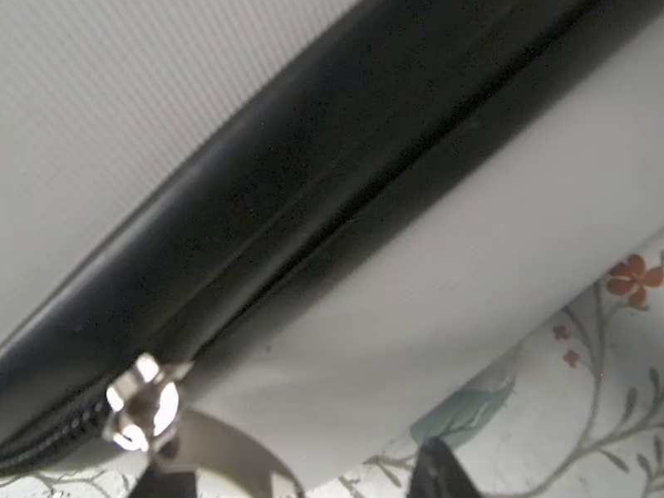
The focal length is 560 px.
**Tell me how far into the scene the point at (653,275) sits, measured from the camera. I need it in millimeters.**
154

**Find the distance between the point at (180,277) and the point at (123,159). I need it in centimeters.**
2.0

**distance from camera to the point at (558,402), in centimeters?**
15.5

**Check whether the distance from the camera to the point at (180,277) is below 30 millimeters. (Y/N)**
N

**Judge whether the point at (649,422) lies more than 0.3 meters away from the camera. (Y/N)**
N

